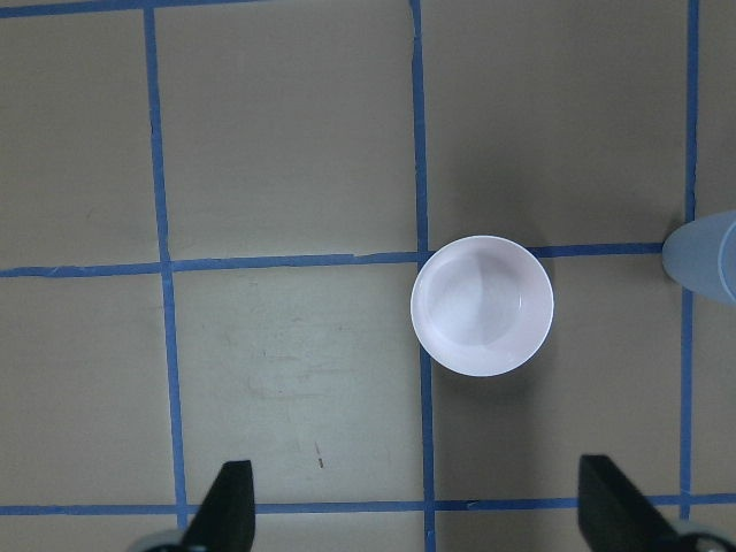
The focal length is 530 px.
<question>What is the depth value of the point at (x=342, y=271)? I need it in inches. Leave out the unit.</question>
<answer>19.4</answer>
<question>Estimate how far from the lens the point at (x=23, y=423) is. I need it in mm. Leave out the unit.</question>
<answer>517</answer>
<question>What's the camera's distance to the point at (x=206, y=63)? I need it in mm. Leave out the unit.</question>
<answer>481</answer>
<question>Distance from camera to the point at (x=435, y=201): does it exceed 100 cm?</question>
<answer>no</answer>
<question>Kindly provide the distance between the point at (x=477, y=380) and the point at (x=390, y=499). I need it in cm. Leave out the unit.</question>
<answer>14.3</answer>
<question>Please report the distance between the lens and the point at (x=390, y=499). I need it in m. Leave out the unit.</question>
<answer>0.509</answer>
